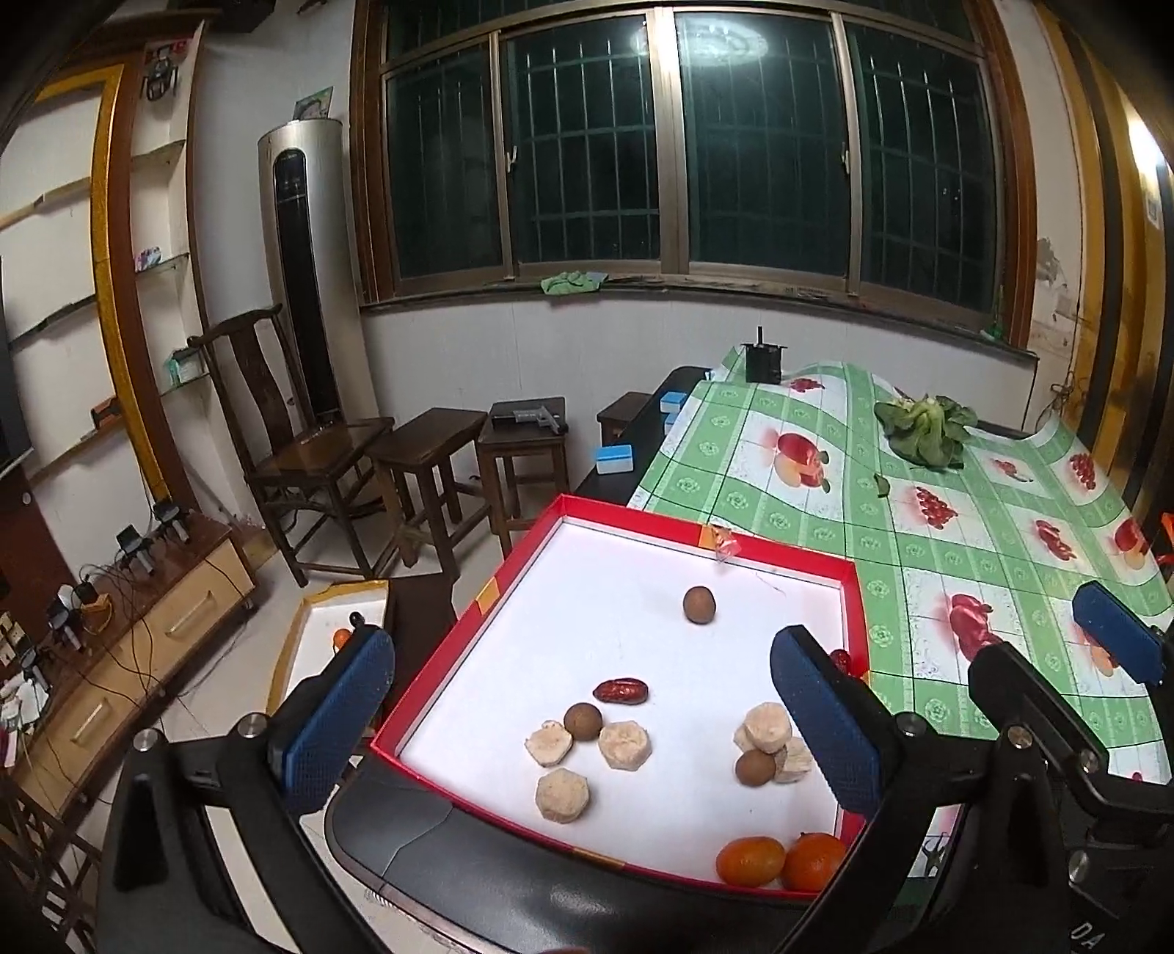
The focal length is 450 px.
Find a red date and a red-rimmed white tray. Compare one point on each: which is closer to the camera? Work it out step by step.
Red date: at (629, 690), depth ≈ 24.1 cm
Red-rimmed white tray: at (580, 607), depth ≈ 31.3 cm
Depths: 24.1 < 31.3
Answer: red date
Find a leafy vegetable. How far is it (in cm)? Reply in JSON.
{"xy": [927, 432], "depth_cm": 49.4}
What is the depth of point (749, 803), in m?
0.187
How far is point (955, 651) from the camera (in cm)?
24.7
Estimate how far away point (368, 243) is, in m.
1.535
